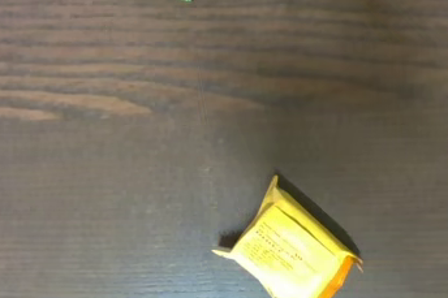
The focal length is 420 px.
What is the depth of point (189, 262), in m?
0.27
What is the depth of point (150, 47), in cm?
28.0
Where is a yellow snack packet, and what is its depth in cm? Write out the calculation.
Pixel: (292, 257)
Edge pixels: (260, 282), (320, 223)
Size in the image = √((320 - 260)² + (282 - 223)²) = 84 px
Actual size ≈ 4.9 cm
Depth = focal length × actual size / size in the image = 420 × 4.9 / 84 = 24.5 cm
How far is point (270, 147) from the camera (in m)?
0.27
